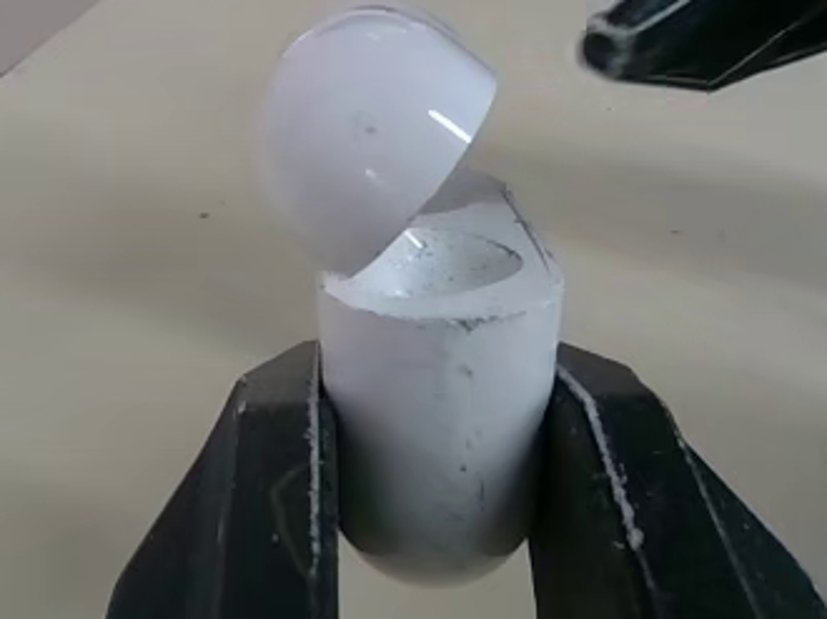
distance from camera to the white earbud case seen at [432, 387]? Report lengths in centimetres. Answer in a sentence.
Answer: Looking through the camera, the white earbud case seen at [432, 387] is about 7.5 centimetres away.
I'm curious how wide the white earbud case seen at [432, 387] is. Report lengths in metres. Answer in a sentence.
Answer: The span of the white earbud case seen at [432, 387] from edge to edge is 0.019 metres.
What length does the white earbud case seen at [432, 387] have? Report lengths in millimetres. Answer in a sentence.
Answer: From one end to the other, the white earbud case seen at [432, 387] is roughly 47 millimetres.
